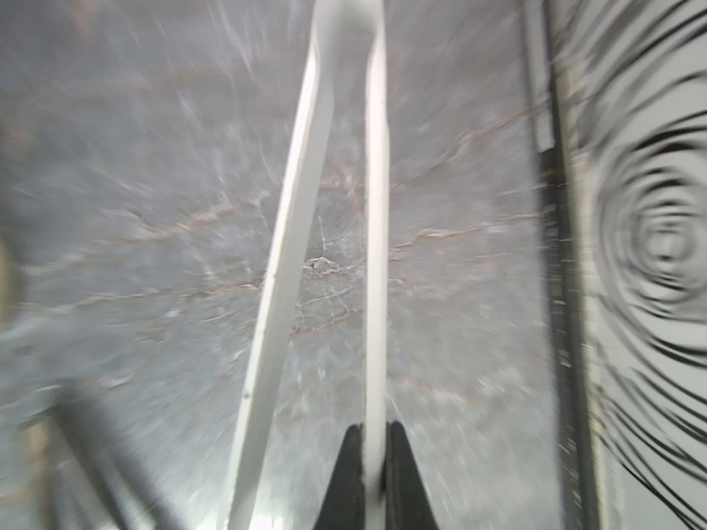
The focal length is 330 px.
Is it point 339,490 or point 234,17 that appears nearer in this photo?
point 339,490

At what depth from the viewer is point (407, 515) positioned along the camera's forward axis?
0.063m

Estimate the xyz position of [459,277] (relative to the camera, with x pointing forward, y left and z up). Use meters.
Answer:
(0.179, -0.060, -0.006)

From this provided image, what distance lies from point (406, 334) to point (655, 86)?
0.602 ft

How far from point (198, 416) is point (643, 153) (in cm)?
28.0

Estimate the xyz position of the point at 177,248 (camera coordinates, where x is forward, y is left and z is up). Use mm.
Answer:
(174, 90, 8)

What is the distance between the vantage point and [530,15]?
0.574ft

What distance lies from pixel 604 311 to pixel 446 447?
0.141 m

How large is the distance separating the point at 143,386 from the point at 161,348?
21 millimetres

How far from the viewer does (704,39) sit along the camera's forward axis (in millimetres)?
138

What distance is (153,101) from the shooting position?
170 millimetres

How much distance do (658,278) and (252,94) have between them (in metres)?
0.242

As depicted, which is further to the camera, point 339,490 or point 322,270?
point 322,270

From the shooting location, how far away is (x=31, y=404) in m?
0.176

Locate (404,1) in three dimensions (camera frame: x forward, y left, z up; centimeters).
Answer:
(17.1, -2.8, 13.3)

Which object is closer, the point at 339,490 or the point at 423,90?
the point at 339,490

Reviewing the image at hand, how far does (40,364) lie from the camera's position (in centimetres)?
17.5

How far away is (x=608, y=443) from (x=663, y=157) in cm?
18.2

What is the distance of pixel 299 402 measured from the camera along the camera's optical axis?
0.179m

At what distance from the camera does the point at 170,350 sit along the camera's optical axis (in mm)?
176

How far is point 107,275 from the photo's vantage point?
17.4 cm
